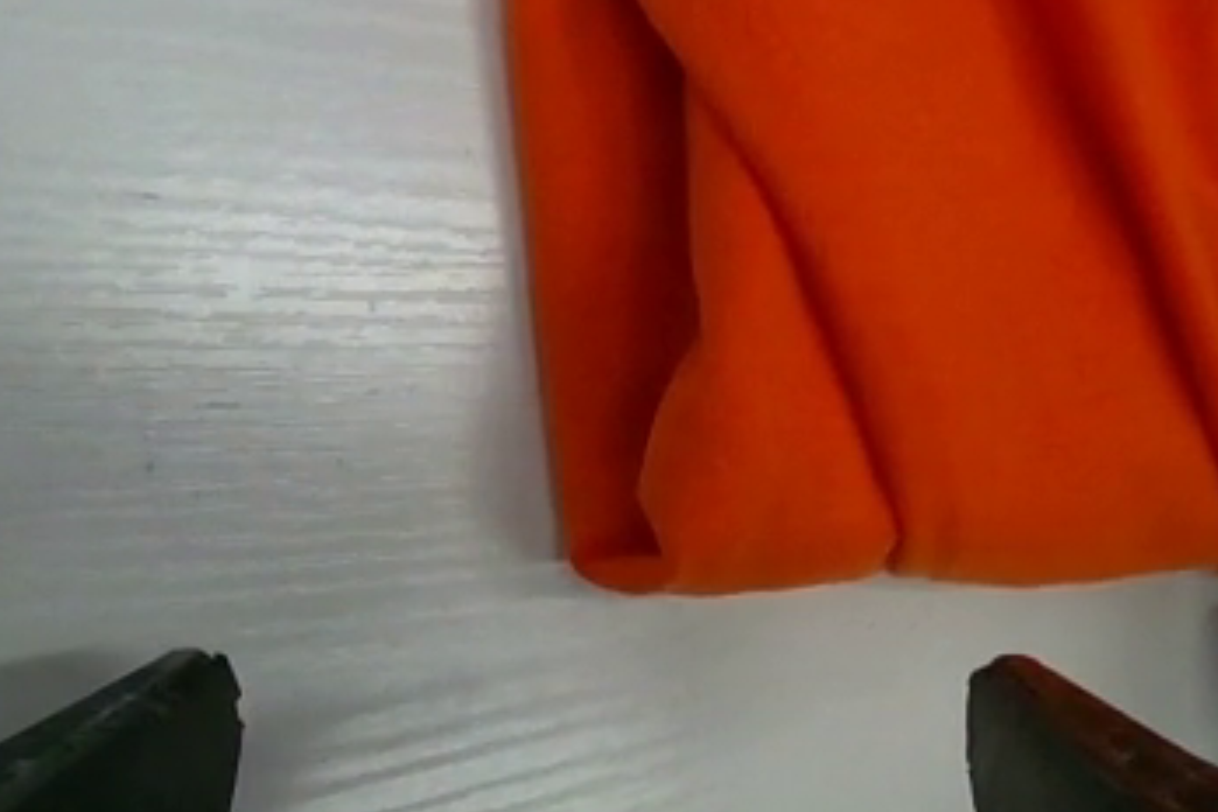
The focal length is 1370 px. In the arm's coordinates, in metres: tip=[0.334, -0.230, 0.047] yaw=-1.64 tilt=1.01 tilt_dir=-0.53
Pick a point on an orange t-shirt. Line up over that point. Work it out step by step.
Orange t-shirt: at (971, 22)
Going straight down, the gripper lands at: (453, 653)
Error right in the image ≈ 0.065 m
Error up in the image ≈ 0.086 m
Image right, in the arm's axes = (cos(yaw), sin(yaw)) = (cos(-1.64), sin(-1.64)) = (-0.069, -0.998)
Image up, in the arm's axes = (-sin(yaw), cos(yaw)) = (0.998, -0.069)
Move = error right · image right + error up · image up = 0.065 · (-0.069, -0.998) + 0.086 · (0.998, -0.069) = (0.081, -0.071) m
New position = tip + move = (0.334, -0.230) + (0.081, -0.071) = (0.415, -0.301) m
Distance to move = √(0.081² + (-0.071)²) = 0.108 m
Lined up to begin with (within 0.02 m)? 0.108 ≥ 0.02, so no
